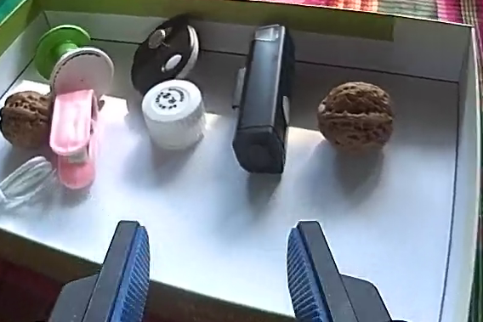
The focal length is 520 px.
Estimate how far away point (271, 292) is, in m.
0.177
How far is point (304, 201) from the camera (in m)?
0.202
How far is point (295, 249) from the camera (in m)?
0.111
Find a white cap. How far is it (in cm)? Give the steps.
Pixel: (172, 108)
Endpoints: (173, 80), (173, 149)
Apparent span = 149 - 80 = 69 px
Physical span ~ 3.1 cm
Depth = focal length * physical span / apparent span = 520 * 3.1 / 69 = 23.4 cm
